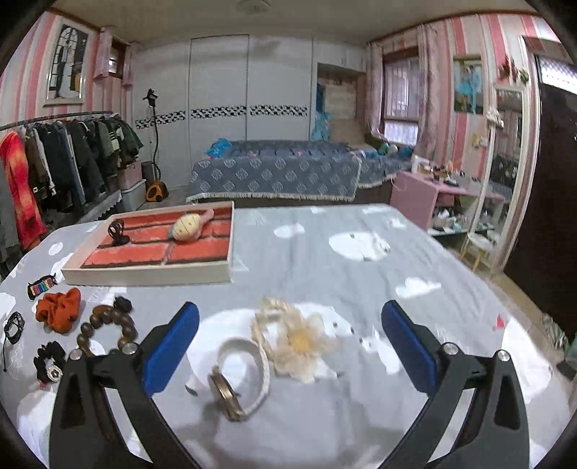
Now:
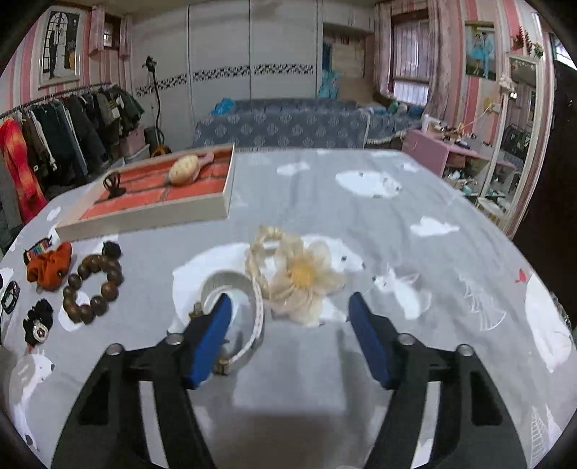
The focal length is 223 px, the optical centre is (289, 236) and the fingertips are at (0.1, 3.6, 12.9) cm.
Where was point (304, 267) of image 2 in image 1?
[302, 336]
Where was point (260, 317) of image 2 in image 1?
[267, 377]
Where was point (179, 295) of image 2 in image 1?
[193, 354]
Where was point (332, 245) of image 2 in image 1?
[325, 313]
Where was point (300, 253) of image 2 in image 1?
[299, 325]
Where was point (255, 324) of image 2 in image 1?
[264, 382]
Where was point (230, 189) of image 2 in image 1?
[231, 253]
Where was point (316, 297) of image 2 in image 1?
[312, 359]
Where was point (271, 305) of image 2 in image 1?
[274, 365]
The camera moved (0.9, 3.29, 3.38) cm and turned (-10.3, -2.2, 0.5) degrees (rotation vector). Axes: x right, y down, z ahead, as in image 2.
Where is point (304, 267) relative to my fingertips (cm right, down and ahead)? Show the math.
Match in image 1: (302, 336)
Lens distortion: too large to triangulate
Depth ≈ 17.2 cm
Right of the camera = (x - centre x) * depth / focal length = (304 - 289) * 17.2 / 223 = 1.2 cm
Down from the camera = (y - centre y) * depth / focal length = (267 - 236) * 17.2 / 223 = 2.4 cm
From the fingertips = (right, down, depth) - fingertips = (1.2, 2.4, 17.2) - (0.1, 3.6, 12.9) = (1.1, -1.2, 4.3) cm
Between the fingers? no
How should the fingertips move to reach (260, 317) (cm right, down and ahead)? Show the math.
Match in image 1: (267, 377)
Lens distortion: too large to triangulate
Depth ≈ 14.6 cm
Right of the camera ≈ -2.0 cm
Down from the camera ≈ 5.6 cm
From the fingertips = (right, down, depth) - fingertips = (-2.0, 5.6, 14.6) - (0.1, 3.6, 12.9) = (-2.1, 2.0, 1.7) cm
Between the fingers? no
